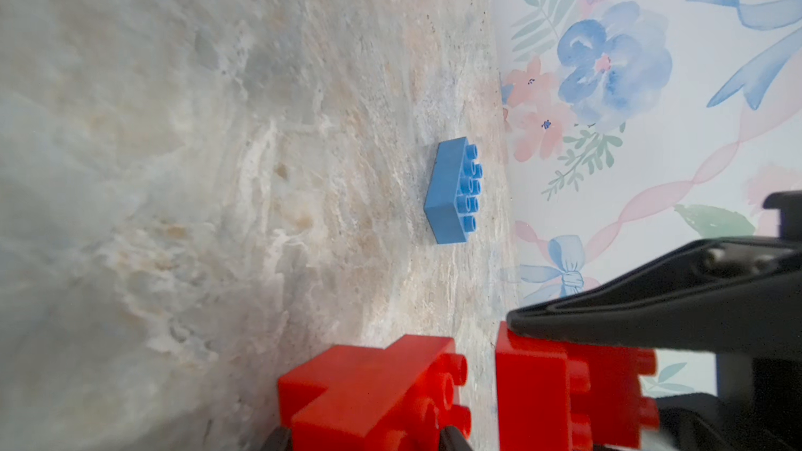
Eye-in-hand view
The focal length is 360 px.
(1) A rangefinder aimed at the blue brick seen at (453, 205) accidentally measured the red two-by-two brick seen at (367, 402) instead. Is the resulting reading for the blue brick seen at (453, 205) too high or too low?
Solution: Too low.
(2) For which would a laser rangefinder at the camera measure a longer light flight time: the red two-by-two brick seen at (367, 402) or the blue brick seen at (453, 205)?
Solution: The blue brick.
